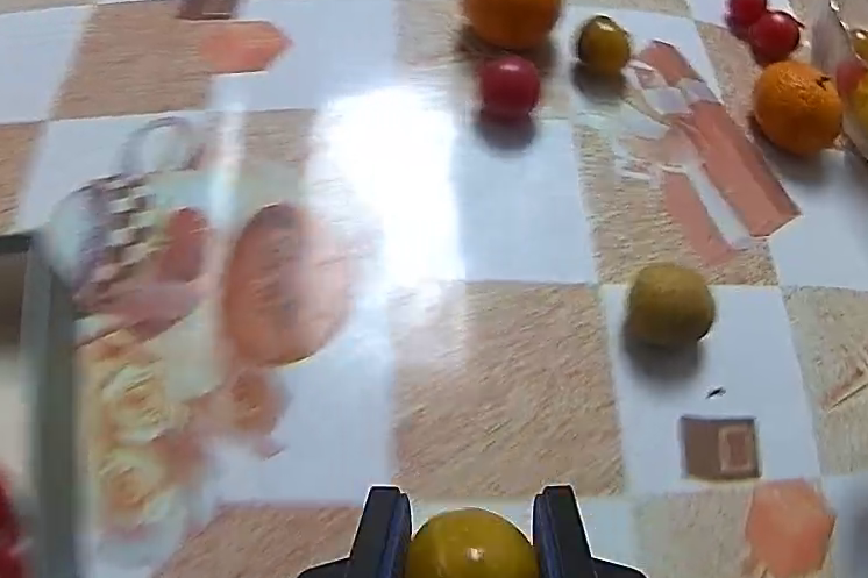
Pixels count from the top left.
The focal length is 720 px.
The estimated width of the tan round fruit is 1.0 inches.
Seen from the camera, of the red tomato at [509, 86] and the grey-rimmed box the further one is the red tomato.
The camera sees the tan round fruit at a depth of 7.7 inches.
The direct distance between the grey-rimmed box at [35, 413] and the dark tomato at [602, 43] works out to 8.6 inches.
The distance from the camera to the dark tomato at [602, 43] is 9.6 inches.
